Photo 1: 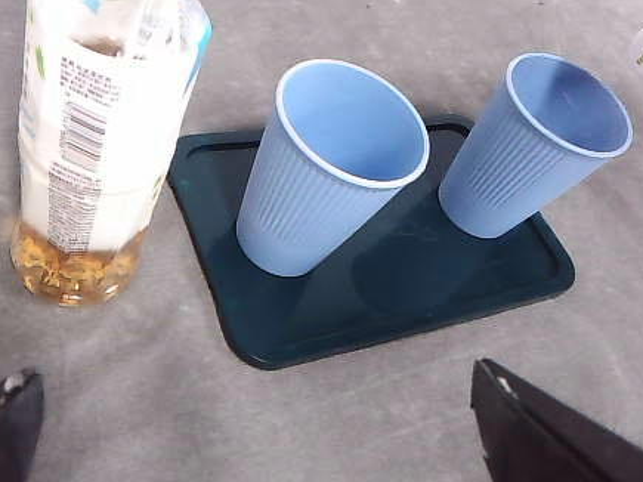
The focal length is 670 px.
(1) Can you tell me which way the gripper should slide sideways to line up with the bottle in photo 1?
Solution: Left.
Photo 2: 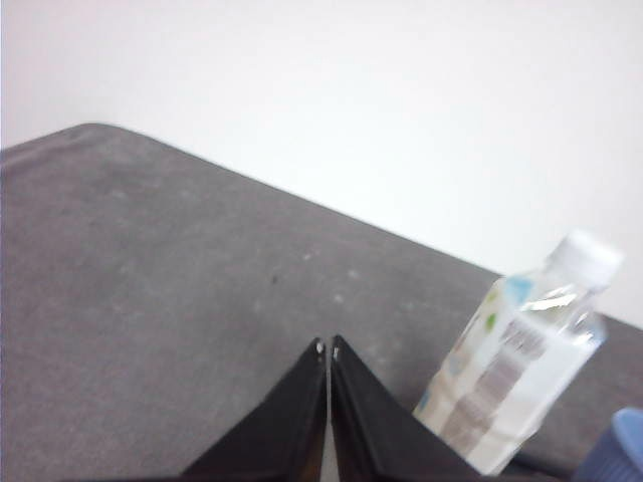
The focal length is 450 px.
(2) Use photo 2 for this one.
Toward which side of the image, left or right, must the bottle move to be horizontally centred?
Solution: Left.
